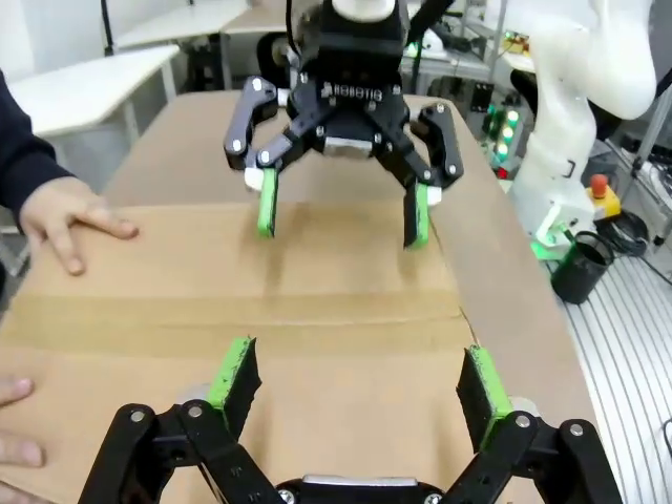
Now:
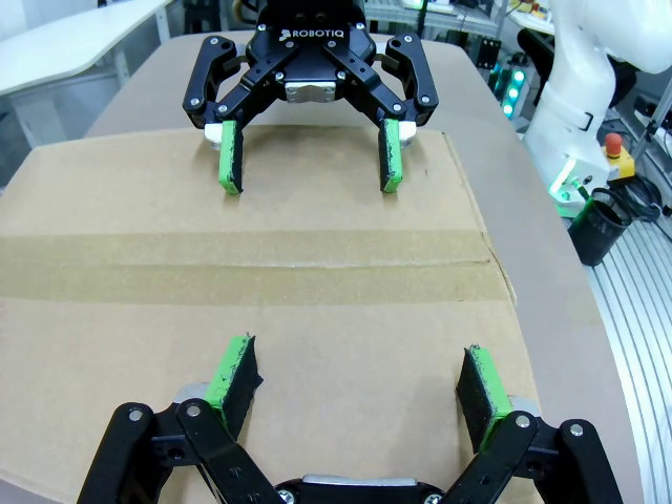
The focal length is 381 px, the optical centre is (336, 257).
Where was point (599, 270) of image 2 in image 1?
[584, 307]
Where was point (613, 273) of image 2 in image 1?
[599, 309]
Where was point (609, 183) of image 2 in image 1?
[595, 222]
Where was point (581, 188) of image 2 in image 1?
[566, 231]
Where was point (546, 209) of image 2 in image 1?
[527, 258]
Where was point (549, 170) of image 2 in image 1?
[536, 217]
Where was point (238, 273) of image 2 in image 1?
[257, 333]
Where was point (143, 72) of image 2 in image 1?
[155, 130]
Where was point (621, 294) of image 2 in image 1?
[606, 329]
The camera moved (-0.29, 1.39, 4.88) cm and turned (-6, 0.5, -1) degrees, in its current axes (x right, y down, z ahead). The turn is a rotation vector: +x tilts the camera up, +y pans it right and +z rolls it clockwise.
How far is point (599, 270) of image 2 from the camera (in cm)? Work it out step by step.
Same point in image 1: (584, 307)
Lens distortion: too large to triangulate
Estimated depth: about 50.9 cm
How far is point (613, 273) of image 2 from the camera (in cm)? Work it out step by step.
Same point in image 1: (599, 309)
Lens distortion: too large to triangulate
Estimated depth: about 50.4 cm
